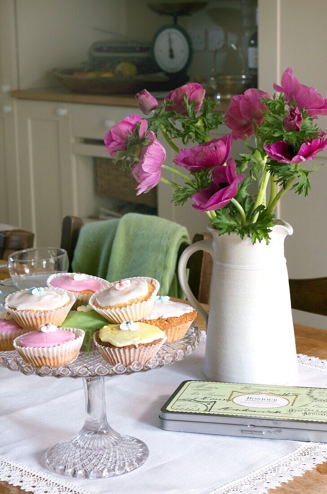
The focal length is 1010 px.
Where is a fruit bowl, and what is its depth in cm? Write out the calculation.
Position in the image: (109, 81)
Edges: (54, 74), (166, 83)
Size in the image = √((166 − 54)² + (83 − 74)²) = 112 px
Real size ≈ 40.1 cm
Depth = focal length × real size / size in the image = 1010 × 40.1 / 112 = 361.6 cm
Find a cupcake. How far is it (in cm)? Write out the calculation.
Position in the image: (129, 342)
Edges: (95, 344), (165, 340)
Size in the image = √((165 − 95)² + (344 − 340)²) = 70 px
Real size ≈ 8.0 cm
Depth = focal length × real size / size in the image = 1010 × 8.0 / 70 = 115.4 cm
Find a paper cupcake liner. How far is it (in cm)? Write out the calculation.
Position in the image: (128, 309)
Edges: (99, 313), (154, 298)
Size in the image = √((154 − 99)² + (313 − 298)²) = 57 px
Real size ≈ 6.9 cm
Depth = focal length × real size / size in the image = 1010 × 6.9 / 57 = 122.3 cm
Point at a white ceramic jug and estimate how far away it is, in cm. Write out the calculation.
Position in the image: (247, 309)
Edges: (236, 233), (255, 383)
Size in the image = √((255 − 236)² + (383 − 233)²) = 151 px
Real size ≈ 20.0 cm
Depth = focal length × real size / size in the image = 1010 × 20.0 / 151 = 133.8 cm
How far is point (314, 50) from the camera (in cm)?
261.3
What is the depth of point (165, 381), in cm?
142.8
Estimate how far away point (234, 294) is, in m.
1.349
